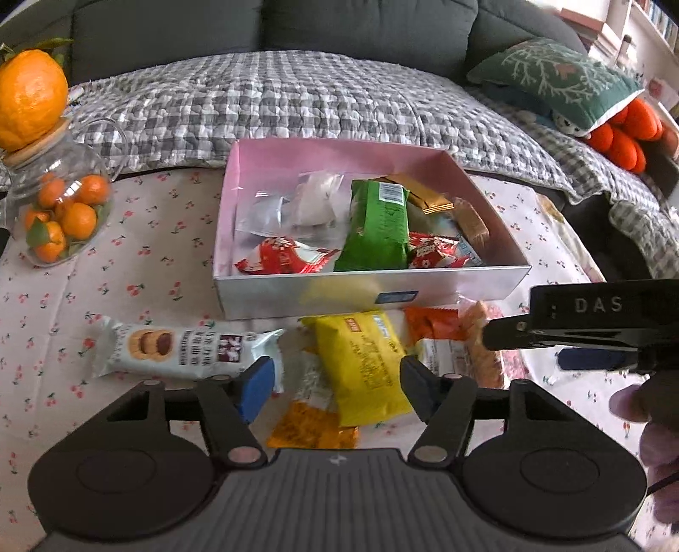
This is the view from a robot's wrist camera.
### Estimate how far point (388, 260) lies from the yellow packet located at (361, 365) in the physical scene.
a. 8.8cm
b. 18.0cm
a

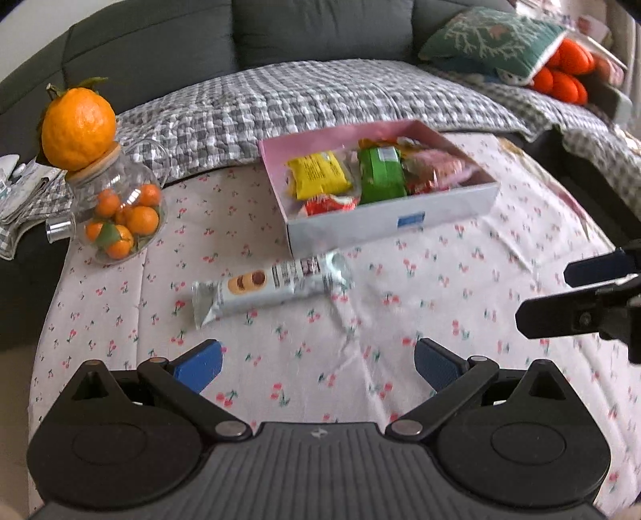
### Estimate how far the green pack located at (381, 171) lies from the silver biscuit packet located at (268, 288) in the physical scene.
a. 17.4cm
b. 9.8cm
a

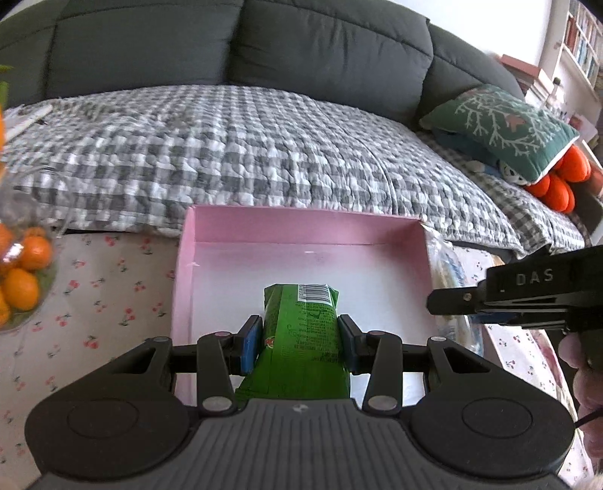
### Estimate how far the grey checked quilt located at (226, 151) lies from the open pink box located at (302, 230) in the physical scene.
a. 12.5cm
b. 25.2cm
a

